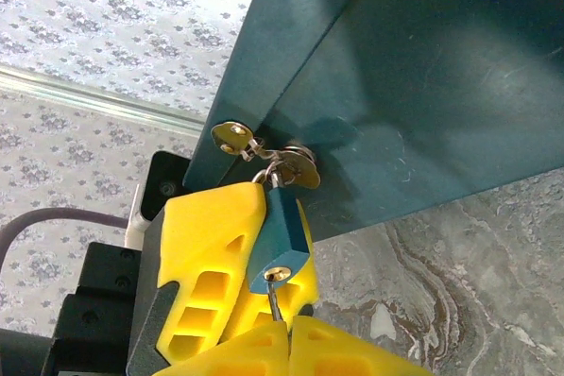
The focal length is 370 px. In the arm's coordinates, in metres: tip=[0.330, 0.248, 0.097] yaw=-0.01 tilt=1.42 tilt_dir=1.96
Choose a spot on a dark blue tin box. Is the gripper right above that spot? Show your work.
Dark blue tin box: pixel (406, 95)
Spot straight below the gripper: (523, 368)
Error right in the image ≈ 0.055 m (measured parallel to the ground, though from here the point appears left of the landing spot)
Error up in the image ≈ 0.035 m
Image right, in the arm's axes = (cos(yaw), sin(yaw)) = (cos(-0.01), sin(-0.01)) = (1.000, -0.010)
Image up, in the arm's axes = (-sin(yaw), cos(yaw)) = (0.010, 1.000)
Move = error right × image right + error up × image up = 0.055 × (1.000, -0.010) + 0.035 × (0.010, 1.000) = (0.055, 0.034) m
Target = tip + move = (0.330, 0.248) + (0.055, 0.034) = (0.385, 0.282) m
Distance to move = √(0.055² + 0.034²) = 0.065 m
Lined up (within 0.02 m)? 0.065 ≥ 0.02, so no
